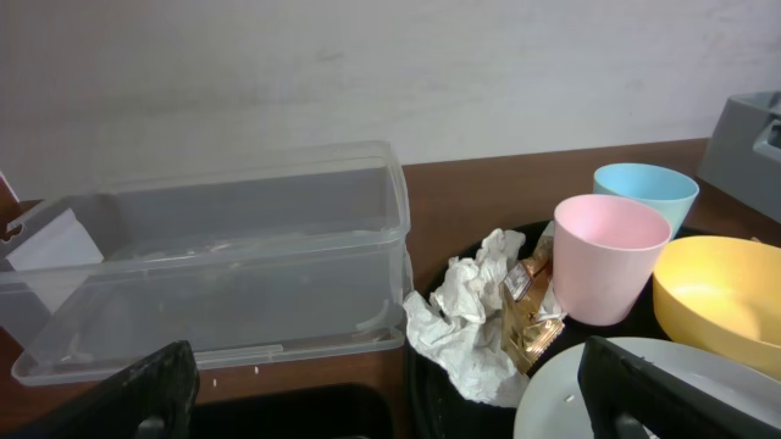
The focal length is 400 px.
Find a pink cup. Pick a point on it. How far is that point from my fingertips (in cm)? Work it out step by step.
Where the fingertips would meet: pixel (388, 360), depth ≈ 9.5 cm
Pink cup: pixel (598, 279), depth ≈ 28.5 cm
Forward = object depth − fingertip depth = 28.5 − 9.5 = 19.0 cm
Right of the fingertips ≈ 15.0 cm
Down from the fingertips ≈ 0.9 cm
Straight-line distance = √(forward² + right² + down²) = √(19.0² + 15.0² + 0.9²) = 24.2 cm
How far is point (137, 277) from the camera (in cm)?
26.2
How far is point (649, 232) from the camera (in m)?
0.292
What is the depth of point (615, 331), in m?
0.309
